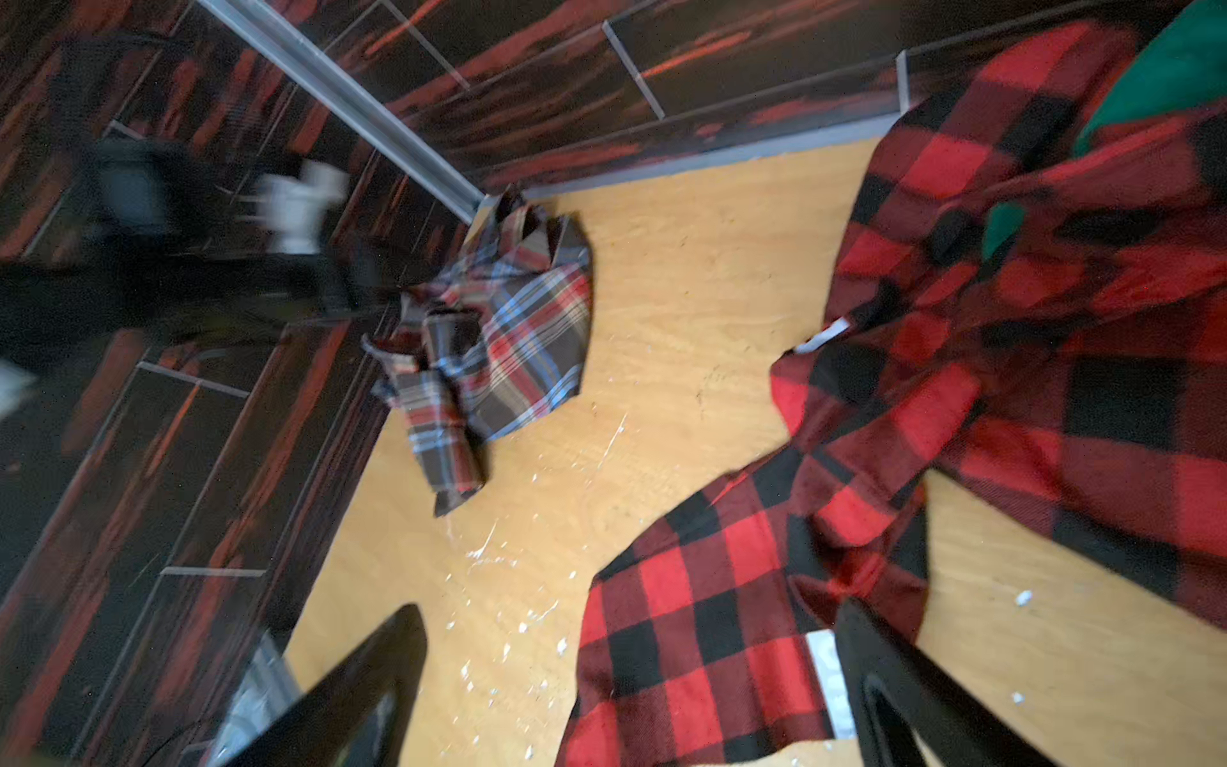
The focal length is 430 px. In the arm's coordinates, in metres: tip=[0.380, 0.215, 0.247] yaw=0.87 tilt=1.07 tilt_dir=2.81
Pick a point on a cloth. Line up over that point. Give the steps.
Cloth: pixel (483, 355)
Spot straight below the gripper: (821, 620)
Offset right in the picture ≈ -0.308 m
Offset up in the picture ≈ 0.257 m
Picture right, in the arm's axes = (cos(yaw), sin(yaw)) = (cos(0.87), sin(0.87)) = (0.645, 0.764)
Picture up, in the arm's axes = (-sin(yaw), cos(yaw)) = (-0.764, 0.645)
Move = offset right * picture right + offset up * picture up = -0.308 * (0.645, 0.764) + 0.257 * (-0.764, 0.645) = (-0.395, -0.070) m
Target = tip + move = (0.380, 0.215) + (-0.395, -0.070) = (-0.015, 0.145) m
Distance to move = sqrt((-0.395)^2 + (-0.070)^2) = 0.401 m
Lined up to begin with (within 0.02 m)? 0.401 >= 0.02, so no
